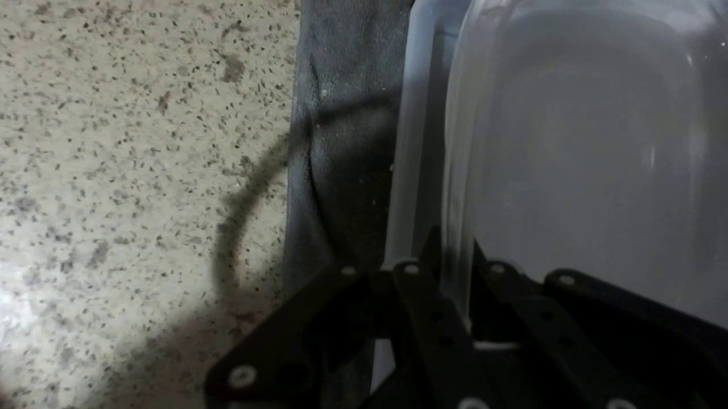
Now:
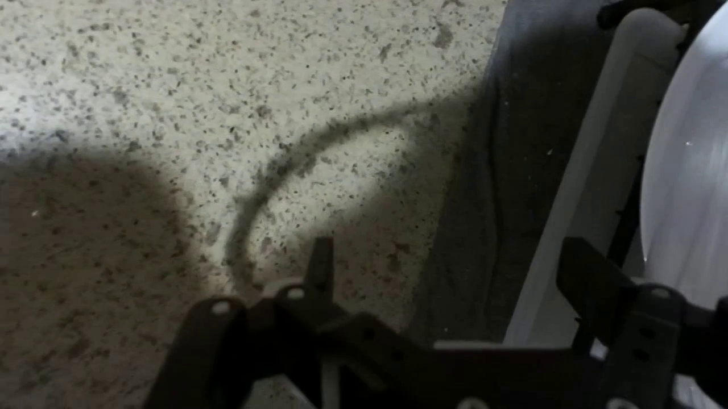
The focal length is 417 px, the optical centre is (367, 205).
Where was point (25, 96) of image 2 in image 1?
out of view
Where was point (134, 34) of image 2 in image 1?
out of view
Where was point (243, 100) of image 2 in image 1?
out of view
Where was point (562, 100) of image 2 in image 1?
[391, 103]
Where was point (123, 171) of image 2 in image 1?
out of view
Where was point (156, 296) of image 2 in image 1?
out of view
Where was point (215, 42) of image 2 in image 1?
out of view
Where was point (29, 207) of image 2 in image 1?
out of view
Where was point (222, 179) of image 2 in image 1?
out of view
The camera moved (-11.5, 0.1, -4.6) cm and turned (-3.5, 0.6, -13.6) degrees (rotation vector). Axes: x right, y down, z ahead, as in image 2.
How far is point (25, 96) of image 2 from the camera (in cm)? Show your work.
Match in image 1: out of view, so can't triangulate
Depth by eye ~ 23.9 cm
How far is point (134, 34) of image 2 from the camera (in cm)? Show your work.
Match in image 1: out of view, so can't triangulate
Depth by eye ~ 24.8 cm
